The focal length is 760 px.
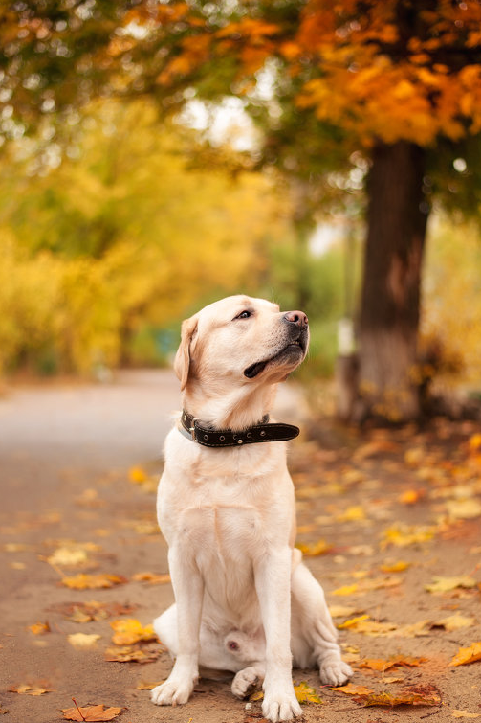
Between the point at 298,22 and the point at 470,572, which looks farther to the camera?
the point at 298,22

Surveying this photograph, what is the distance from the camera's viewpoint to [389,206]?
33.3 feet

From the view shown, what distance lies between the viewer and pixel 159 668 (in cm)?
356

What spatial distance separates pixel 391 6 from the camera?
604 centimetres

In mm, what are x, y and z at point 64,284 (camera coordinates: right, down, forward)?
(-5177, -2252, 22363)

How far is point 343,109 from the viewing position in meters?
8.30

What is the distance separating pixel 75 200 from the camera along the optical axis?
81.5ft

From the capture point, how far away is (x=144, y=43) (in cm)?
839

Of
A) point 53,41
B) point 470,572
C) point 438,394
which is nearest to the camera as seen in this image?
point 470,572

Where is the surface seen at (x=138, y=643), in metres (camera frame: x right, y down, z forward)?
(-0.52, 1.44, 3.91)

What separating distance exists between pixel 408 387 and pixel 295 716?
7641 mm

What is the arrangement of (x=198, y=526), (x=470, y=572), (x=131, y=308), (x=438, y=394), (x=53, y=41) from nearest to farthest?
(x=198, y=526), (x=470, y=572), (x=53, y=41), (x=438, y=394), (x=131, y=308)

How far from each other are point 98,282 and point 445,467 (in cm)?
1706

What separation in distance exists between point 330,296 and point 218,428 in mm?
28383

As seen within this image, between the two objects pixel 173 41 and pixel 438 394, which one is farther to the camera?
pixel 438 394

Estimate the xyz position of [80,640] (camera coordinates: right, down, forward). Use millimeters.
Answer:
(-813, 1418, 3882)

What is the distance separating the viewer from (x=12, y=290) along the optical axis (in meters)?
20.4

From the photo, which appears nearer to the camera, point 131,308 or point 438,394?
point 438,394

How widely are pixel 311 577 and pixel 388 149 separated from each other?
802cm

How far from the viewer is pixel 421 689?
3.13 m

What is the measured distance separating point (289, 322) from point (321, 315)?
84.1 feet

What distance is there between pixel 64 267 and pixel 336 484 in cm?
1628

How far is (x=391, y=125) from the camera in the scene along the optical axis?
7919mm
